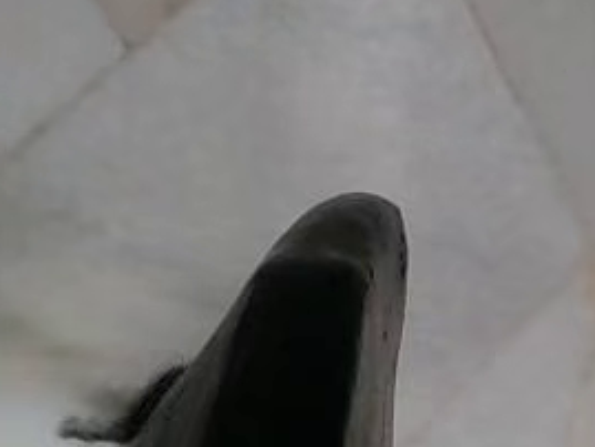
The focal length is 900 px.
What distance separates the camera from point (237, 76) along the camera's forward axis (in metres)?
0.62

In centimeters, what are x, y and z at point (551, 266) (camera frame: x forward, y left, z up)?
(62.4, -18.2, -3.2)

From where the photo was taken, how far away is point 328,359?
0.07 meters

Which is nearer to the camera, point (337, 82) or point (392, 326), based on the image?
point (392, 326)

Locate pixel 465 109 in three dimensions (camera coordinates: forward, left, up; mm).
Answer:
(616, -118, 79)

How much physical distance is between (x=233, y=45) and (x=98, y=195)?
0.14m

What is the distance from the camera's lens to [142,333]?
628 millimetres

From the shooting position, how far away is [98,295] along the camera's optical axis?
2.059ft

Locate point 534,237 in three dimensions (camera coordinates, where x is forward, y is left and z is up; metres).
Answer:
(0.622, -0.168, -0.011)

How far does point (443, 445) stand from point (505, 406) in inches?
2.05

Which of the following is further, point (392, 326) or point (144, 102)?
point (144, 102)

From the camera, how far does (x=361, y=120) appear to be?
61.7 cm

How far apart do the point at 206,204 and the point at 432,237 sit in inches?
6.15

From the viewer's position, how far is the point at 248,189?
62.1 cm

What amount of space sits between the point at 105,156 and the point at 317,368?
57.4cm

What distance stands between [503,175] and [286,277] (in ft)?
1.85

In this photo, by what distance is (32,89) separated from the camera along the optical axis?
2.038 feet

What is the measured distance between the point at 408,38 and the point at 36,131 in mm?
256

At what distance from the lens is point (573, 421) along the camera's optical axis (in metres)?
0.63

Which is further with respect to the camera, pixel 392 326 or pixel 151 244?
pixel 151 244

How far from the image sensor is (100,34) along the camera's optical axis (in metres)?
0.62
